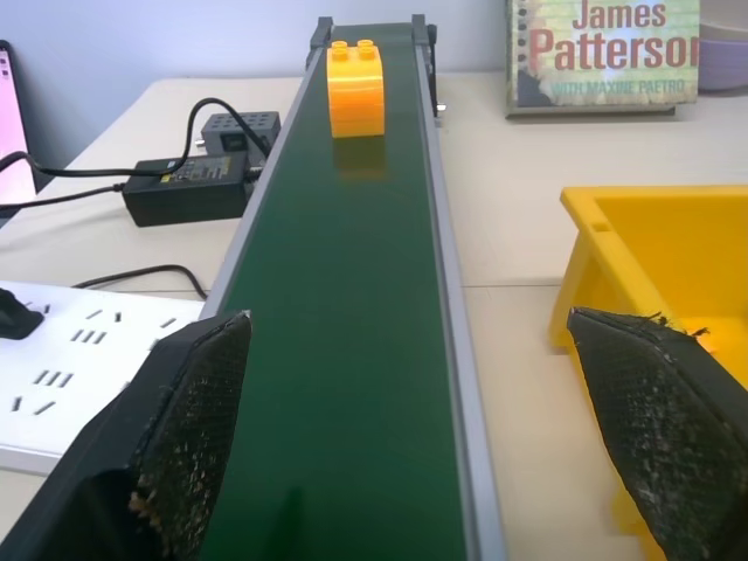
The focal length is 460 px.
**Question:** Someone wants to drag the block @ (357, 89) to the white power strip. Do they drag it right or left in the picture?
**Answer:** left

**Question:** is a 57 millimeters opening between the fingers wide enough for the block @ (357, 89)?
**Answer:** yes

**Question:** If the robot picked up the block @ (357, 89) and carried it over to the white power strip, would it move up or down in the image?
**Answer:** down

